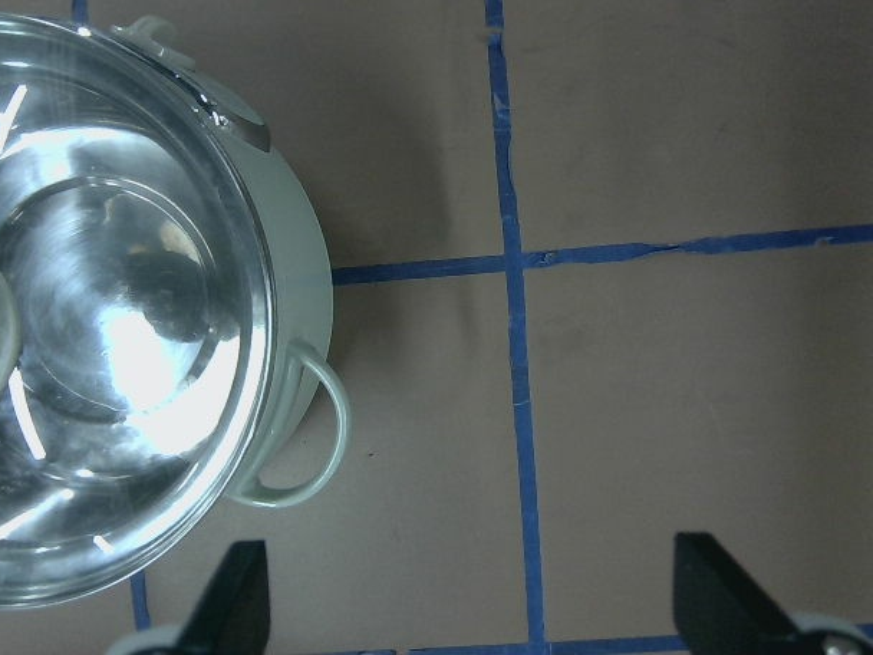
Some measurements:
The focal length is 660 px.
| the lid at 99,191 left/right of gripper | left |
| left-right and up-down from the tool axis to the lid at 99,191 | 18cm to the left; 10cm up |
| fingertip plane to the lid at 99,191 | 19cm |
